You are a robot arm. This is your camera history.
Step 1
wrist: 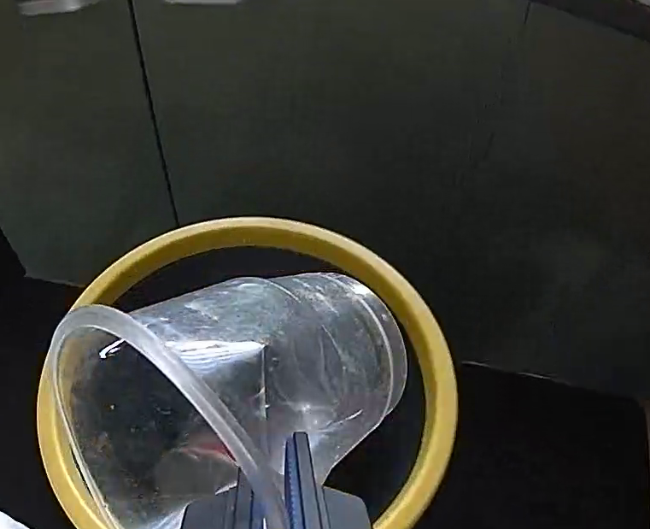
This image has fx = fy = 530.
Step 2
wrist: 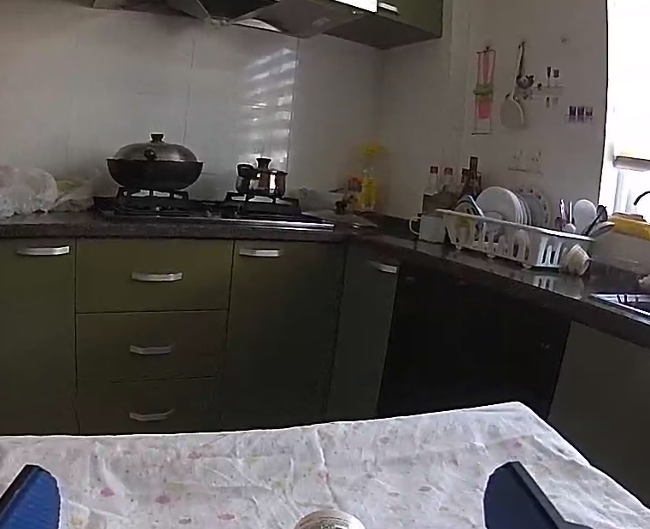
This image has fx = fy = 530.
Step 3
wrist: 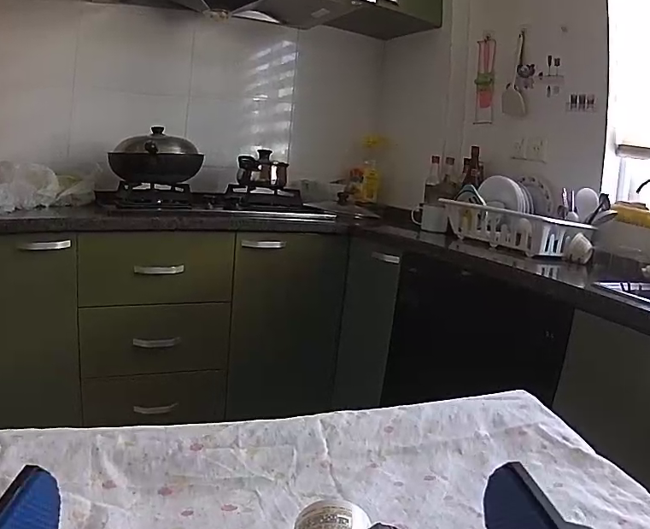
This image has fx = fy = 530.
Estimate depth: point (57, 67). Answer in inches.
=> About 65.7 in
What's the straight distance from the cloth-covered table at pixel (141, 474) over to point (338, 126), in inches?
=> About 82.5 in
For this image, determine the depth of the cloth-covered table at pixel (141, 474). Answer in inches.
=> About 13.5 in
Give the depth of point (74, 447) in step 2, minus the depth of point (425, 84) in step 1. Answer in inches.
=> -7.3 in
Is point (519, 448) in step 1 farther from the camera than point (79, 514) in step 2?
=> Yep
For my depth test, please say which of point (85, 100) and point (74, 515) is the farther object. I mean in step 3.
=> Point (85, 100)
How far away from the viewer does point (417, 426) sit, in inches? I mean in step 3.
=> About 17.9 in
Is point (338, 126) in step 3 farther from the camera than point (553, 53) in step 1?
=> Yep
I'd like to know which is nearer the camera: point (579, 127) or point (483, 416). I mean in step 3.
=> Point (483, 416)
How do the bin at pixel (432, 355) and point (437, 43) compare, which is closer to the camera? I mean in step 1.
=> The bin at pixel (432, 355)
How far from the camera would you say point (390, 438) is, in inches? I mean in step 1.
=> About 12.1 in
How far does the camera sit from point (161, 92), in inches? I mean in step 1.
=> About 23.6 in
